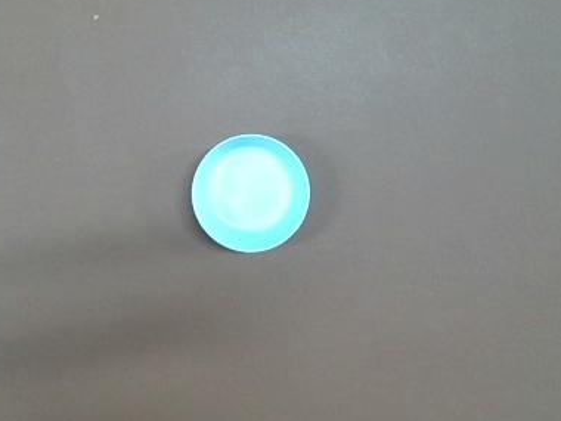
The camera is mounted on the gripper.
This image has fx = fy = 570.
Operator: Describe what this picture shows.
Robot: A round, light blue dish sits on a plain grey-brown surface, seen from above.
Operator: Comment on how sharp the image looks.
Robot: The image is a little soft and grainy, without much fine detail.
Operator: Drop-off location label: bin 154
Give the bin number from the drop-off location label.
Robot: The drop-off location is bin 154.
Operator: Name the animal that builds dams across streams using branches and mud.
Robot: The beaver
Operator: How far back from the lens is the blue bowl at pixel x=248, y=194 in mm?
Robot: 622
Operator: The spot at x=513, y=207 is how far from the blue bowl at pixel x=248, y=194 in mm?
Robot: 290
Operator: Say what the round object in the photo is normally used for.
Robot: Holding or serving food
